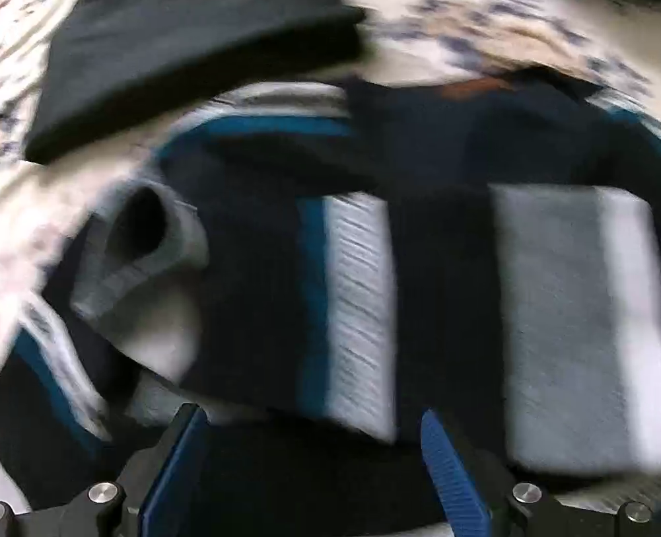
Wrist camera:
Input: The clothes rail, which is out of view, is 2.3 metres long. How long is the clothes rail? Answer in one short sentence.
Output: The clothes rail is 2.3 metres long.
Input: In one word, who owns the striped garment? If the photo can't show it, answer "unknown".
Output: Unknown
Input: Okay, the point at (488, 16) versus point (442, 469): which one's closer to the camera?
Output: point (442, 469)
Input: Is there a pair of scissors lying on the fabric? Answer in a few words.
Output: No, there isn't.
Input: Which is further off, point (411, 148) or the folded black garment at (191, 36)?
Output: the folded black garment at (191, 36)
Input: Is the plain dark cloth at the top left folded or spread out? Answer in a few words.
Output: It is folded.
